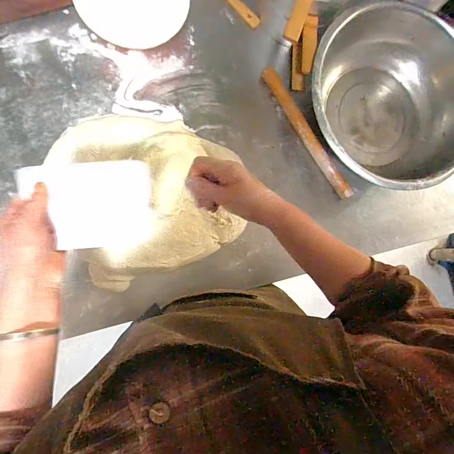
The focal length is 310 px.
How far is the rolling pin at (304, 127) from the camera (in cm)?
61.9
